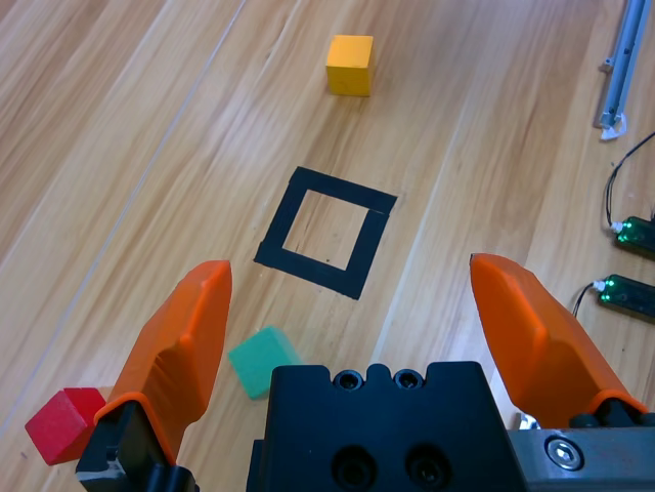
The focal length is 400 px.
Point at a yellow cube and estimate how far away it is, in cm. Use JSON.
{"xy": [351, 62], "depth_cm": 37.5}
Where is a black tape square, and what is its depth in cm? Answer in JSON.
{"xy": [349, 281], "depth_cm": 35.0}
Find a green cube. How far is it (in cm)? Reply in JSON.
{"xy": [267, 351], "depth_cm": 30.2}
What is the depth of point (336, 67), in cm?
37.7
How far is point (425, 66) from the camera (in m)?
0.407
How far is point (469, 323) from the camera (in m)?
0.324
